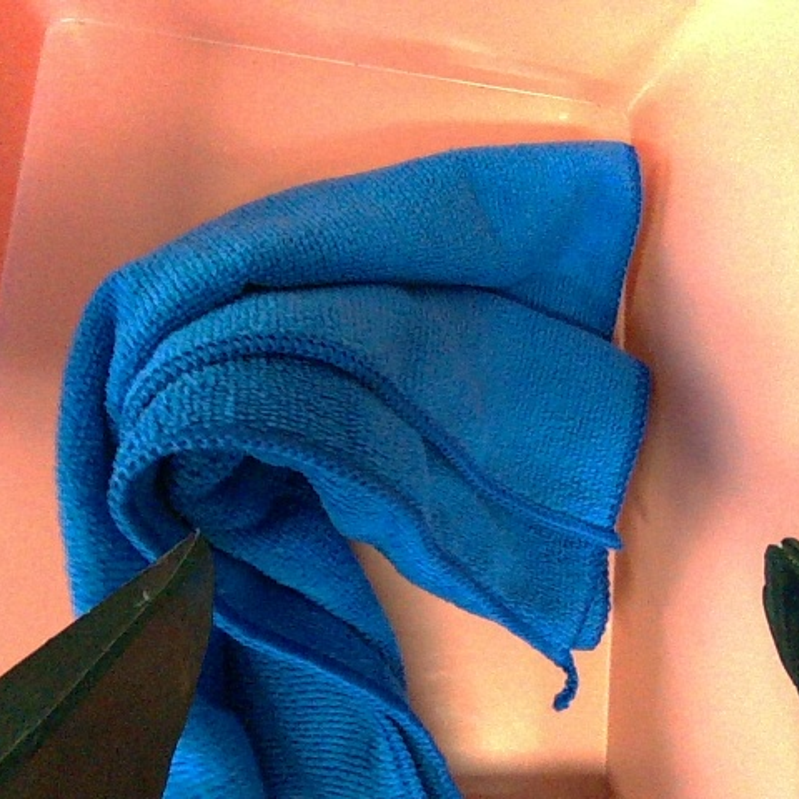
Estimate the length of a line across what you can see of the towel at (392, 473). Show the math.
Physical size: about 17.0 cm
Edges: (59, 488), (631, 464)
Size in the image = sqrt((631 - 59)^2 + (488 - 464)^2) = 573 px
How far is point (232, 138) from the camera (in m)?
0.251
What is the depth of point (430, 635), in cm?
23.7
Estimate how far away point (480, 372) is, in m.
0.212
